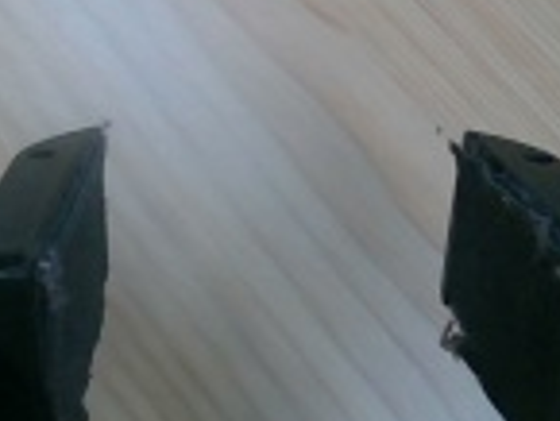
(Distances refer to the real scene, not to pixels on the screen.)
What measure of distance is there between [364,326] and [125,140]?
5.7cm

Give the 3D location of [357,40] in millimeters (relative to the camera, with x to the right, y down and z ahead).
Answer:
(16, -36, 179)

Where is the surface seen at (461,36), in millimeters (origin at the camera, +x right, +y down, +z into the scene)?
(39, -38, 187)

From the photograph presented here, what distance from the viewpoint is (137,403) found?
144 mm

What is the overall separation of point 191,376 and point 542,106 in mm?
97

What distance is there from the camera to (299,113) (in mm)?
170

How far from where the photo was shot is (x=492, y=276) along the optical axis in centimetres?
9.2

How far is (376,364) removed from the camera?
15.9 cm

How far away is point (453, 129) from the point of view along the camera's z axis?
0.18 metres

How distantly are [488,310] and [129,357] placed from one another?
0.240 feet

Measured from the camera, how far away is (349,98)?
0.17 m

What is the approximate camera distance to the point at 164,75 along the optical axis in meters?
0.16

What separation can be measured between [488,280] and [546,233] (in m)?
0.01

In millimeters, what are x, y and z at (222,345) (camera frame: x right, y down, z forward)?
(-11, 24, 151)

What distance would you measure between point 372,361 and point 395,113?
51 mm

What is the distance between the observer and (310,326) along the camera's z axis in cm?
15.7

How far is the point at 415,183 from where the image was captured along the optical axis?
0.17 metres
